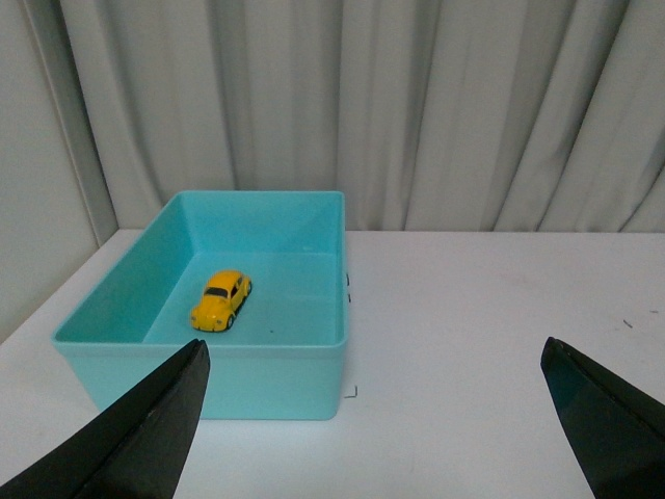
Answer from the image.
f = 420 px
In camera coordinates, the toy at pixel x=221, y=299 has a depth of 18.7 inches.
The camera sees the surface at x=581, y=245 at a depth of 26.9 inches.
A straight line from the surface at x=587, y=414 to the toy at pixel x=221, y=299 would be 16.9 inches long.
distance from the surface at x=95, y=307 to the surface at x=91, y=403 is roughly 3.9 inches
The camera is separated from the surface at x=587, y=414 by 3.3 inches.
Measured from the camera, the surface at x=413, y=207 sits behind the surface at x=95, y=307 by 10.3 inches.
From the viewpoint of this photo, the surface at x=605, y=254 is 26.0 inches away.
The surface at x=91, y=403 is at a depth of 15.7 inches.
